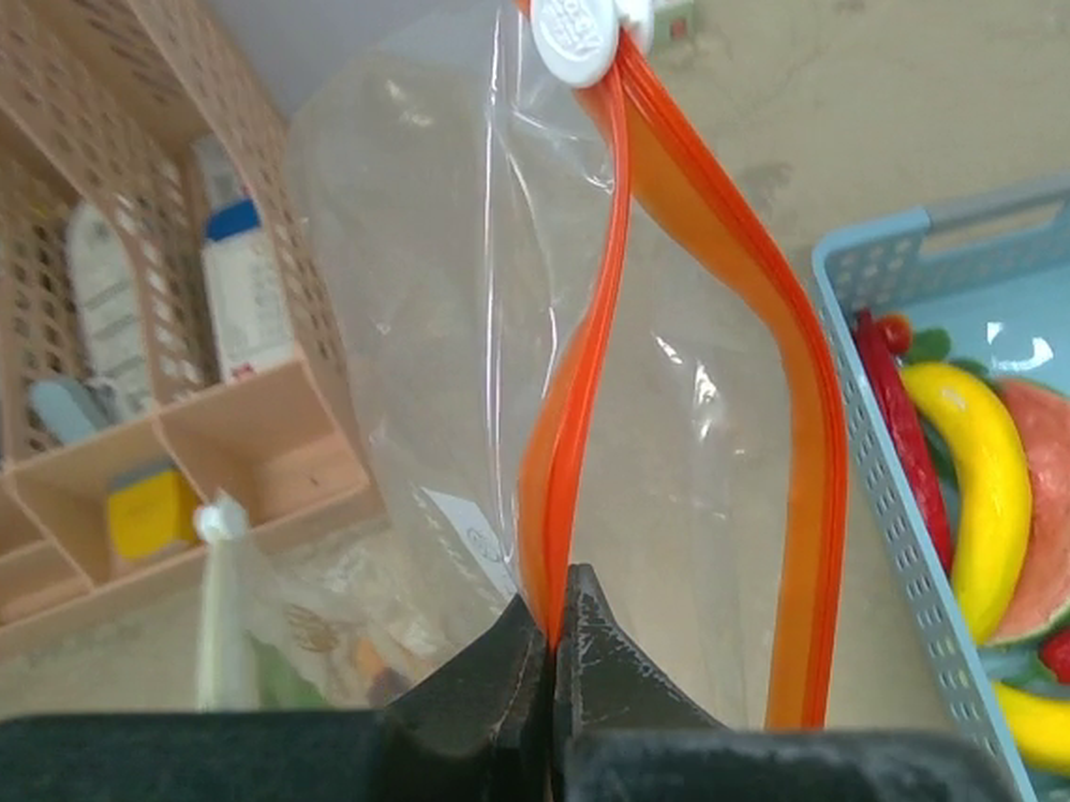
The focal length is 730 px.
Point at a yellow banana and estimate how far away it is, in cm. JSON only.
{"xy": [954, 398], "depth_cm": 37.5}
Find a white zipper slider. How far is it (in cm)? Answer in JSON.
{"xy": [576, 32], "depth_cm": 9.4}
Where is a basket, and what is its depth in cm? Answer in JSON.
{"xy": [1057, 280], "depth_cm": 43.5}
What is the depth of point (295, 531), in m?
0.41
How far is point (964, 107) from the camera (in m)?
0.49
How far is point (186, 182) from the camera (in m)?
0.51
